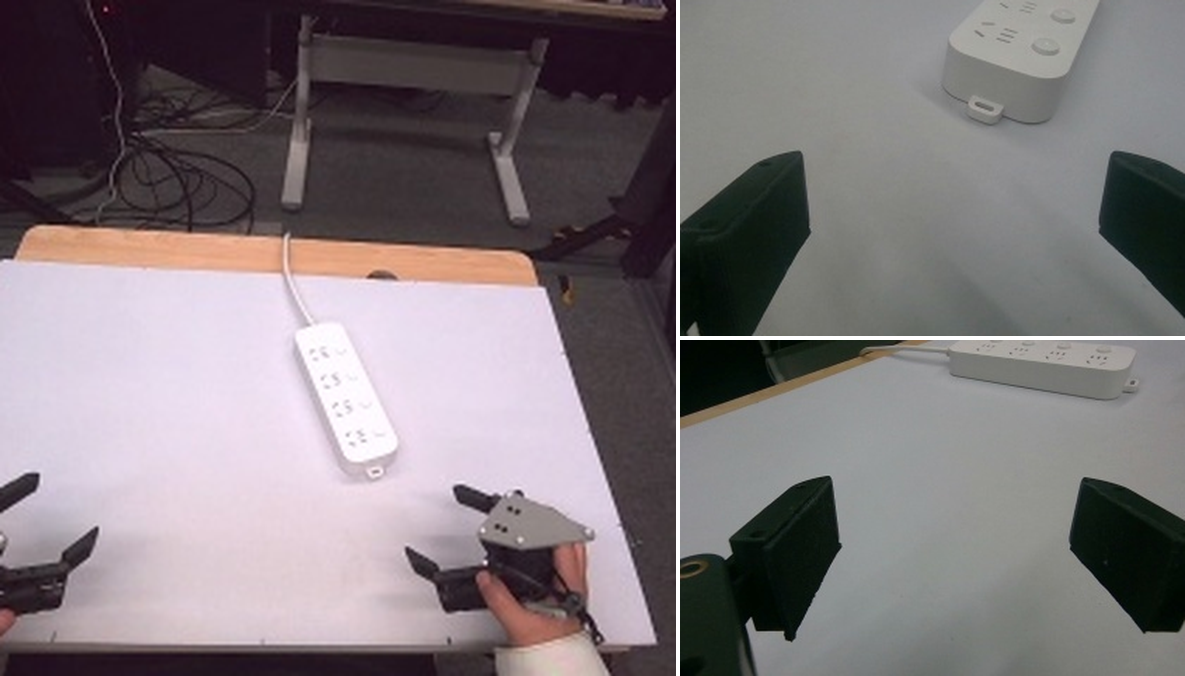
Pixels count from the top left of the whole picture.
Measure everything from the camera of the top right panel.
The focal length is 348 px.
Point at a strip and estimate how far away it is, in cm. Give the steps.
Pixel: (1027, 32)
Opposite edges: (975, 11), (1077, 53)
Apparent span = √((1077 − 975)² + (53 − 11)²) = 110 px
Real span ≈ 6.5 cm
Depth = focal length × real span ÷ apparent span = 348 × 6.5 ÷ 110 = 20.6 cm
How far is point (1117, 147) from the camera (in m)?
0.184
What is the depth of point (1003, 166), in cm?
17.1
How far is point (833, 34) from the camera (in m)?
0.245
